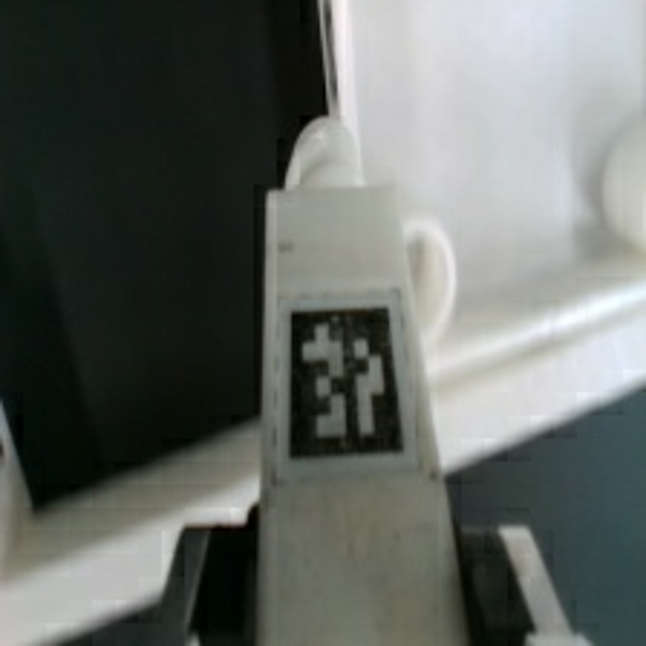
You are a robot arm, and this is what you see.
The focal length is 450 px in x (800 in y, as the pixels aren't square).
**Question:** How far is the point at (468, 113) from where the picture was taken (inches)? Number only.
**Answer:** 8.3

**Question:** From the camera, how far is the point at (44, 200) (inches)? Number only.
**Answer:** 7.4

**Question:** How far off is the point at (44, 200) from the point at (62, 503) (inches)? Number only.
**Answer:** 3.1

